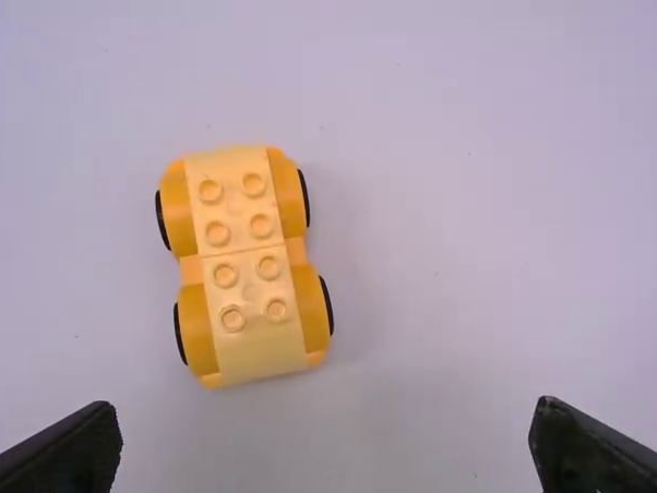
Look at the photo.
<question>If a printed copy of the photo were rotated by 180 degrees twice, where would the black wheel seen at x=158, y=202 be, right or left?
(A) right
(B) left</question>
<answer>B</answer>
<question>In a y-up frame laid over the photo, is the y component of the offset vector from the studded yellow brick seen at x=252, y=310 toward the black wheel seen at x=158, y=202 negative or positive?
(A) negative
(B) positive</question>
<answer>B</answer>
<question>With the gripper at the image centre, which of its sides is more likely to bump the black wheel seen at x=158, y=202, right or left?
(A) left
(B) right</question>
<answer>A</answer>
